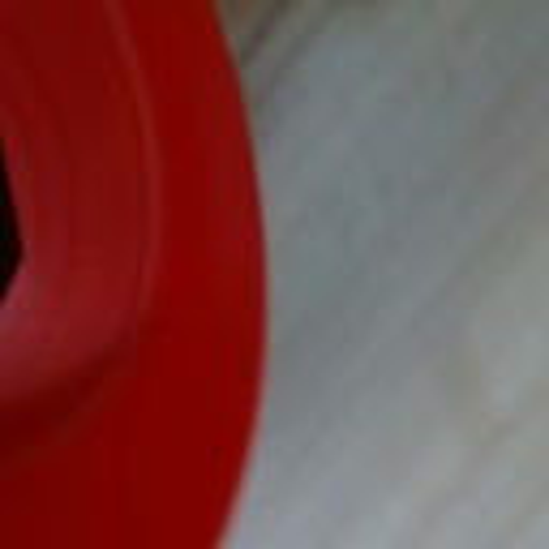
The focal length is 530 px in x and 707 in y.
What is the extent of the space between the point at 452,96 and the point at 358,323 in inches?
1.80

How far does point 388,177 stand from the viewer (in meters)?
0.123

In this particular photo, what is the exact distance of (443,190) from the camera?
0.127m

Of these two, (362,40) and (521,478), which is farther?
(521,478)

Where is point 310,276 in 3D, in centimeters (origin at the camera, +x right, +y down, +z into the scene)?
(0.9, 0.1, 12.6)

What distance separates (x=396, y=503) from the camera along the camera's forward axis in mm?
153

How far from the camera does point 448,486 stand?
0.516 ft

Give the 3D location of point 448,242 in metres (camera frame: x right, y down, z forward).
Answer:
(0.043, -0.006, 0.132)

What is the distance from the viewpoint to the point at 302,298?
127 mm

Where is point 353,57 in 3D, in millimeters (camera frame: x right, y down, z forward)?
(17, -34, 113)

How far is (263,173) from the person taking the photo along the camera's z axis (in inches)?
4.58

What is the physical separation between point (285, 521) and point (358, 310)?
0.049 m

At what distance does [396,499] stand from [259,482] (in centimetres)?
4.2

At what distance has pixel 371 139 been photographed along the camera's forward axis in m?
0.119

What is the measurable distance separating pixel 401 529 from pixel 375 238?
0.232ft

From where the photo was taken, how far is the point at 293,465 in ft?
0.461

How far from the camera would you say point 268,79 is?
11.1cm

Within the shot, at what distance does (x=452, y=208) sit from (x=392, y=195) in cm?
1.7

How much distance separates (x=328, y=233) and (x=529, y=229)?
55 mm
